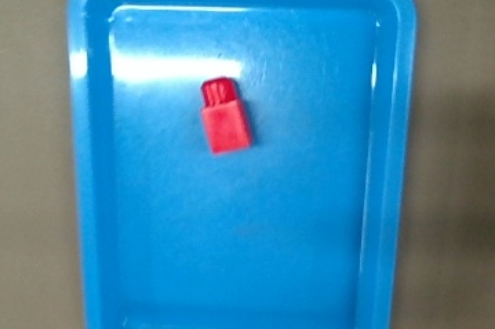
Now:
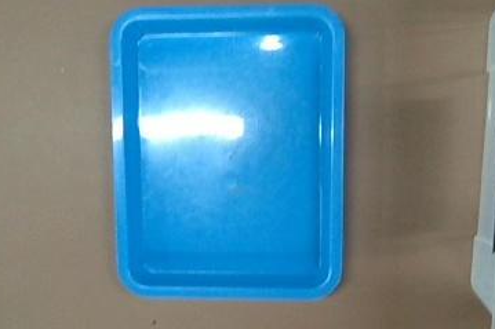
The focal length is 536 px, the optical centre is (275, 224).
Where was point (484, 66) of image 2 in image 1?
out of view
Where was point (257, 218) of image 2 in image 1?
[274, 266]
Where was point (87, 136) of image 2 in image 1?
[40, 148]
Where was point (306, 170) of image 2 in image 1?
[346, 205]
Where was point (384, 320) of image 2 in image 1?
out of view
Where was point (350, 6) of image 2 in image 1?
out of view
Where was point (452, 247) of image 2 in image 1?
out of view
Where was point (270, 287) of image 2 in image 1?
out of view
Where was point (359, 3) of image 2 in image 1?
out of view
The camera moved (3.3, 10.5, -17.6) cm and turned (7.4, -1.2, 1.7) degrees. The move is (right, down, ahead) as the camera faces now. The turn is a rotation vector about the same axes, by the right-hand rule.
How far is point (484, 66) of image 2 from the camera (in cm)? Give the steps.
In image 1: out of view, so can't triangulate
Depth by eye: about 60.5 cm
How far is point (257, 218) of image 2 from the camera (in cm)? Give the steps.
In image 1: (274, 266)
Lens distortion: small
Corrected for the turn = (274, 266) rotated by (-7.4, 1.2, -1.7) degrees = (288, 337)
Parallax in y = 337 - 218 = 119 px
Pixels from centre = 337 - 224 = 113 px
Depth = (focal length * move down - pixels from centre * move ahead) / parallax = (536 * 10.5 - 113 * (-17.6)) / 119 = (5628 - (-1988.8)) / 119 = 7616.8 / 119 = 64.0 cm
